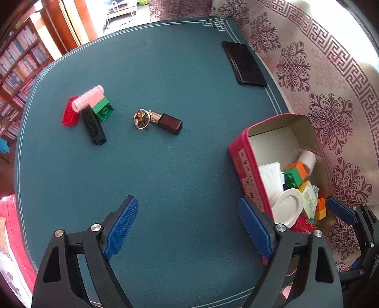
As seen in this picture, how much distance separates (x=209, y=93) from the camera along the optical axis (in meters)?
0.25

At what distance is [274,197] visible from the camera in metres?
0.16

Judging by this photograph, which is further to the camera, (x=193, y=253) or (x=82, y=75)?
(x=82, y=75)

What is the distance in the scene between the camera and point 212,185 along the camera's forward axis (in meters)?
0.21

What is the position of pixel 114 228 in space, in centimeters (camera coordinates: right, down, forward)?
(-4.2, 3.9, 6.8)

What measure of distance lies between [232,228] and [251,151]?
11.8 centimetres

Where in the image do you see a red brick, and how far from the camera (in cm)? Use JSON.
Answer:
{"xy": [70, 113], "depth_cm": 21.5}

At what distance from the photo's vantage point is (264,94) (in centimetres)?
25.7

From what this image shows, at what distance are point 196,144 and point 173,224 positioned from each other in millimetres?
126

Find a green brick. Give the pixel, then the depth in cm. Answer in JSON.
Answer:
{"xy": [102, 109], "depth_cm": 21.6}

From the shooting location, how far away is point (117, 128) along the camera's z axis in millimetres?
228

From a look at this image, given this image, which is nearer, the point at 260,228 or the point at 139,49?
the point at 260,228

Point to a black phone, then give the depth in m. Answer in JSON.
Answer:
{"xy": [243, 63], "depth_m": 0.268}

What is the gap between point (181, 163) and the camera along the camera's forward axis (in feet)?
0.71

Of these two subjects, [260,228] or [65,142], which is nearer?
[260,228]

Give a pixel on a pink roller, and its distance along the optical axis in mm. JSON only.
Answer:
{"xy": [87, 98], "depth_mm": 204}

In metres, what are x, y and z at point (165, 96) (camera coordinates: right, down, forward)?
(-0.040, -0.113, 0.244)

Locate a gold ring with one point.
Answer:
(157, 119)

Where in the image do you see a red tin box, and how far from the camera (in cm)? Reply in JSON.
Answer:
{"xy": [241, 163], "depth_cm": 19.4}

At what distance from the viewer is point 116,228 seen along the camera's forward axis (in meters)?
0.07

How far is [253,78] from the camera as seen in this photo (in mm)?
258

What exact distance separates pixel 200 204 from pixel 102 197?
15.7 centimetres

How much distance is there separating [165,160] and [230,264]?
0.645 ft
